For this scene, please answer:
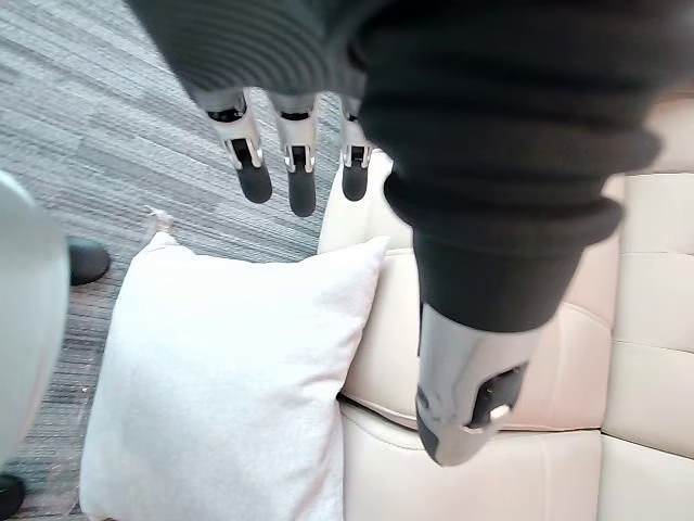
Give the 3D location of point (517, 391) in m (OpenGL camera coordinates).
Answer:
(0.036, -0.027, -0.074)

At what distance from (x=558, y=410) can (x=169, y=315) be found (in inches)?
21.25

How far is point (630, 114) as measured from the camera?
1.86 inches

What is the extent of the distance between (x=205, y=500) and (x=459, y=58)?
1.427 ft

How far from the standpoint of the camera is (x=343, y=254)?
17.13 inches

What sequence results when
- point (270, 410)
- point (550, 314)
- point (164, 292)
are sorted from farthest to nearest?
point (164, 292)
point (270, 410)
point (550, 314)

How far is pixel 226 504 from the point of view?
1.082ft

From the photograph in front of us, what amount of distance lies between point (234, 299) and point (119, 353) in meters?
0.179

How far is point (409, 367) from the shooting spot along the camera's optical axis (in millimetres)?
373

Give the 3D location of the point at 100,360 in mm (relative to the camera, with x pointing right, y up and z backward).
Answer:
(-354, -127, -457)

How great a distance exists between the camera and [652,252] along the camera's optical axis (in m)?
0.633

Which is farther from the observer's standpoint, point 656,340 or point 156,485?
point 656,340

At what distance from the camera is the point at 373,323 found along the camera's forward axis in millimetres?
408

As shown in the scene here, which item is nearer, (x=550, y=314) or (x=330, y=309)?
(x=550, y=314)

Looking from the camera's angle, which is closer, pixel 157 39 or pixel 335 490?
pixel 157 39

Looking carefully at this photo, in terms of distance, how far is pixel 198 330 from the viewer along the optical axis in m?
0.414

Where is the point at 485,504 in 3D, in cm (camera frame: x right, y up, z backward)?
(14.5, -26.2, -36.8)

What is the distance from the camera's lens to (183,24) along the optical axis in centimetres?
6.3

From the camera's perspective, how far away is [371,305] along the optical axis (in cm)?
41.6

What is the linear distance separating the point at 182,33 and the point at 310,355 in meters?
0.325

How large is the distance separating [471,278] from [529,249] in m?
0.011

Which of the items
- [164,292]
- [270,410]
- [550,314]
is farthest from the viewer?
[164,292]

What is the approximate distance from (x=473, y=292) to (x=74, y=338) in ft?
1.851
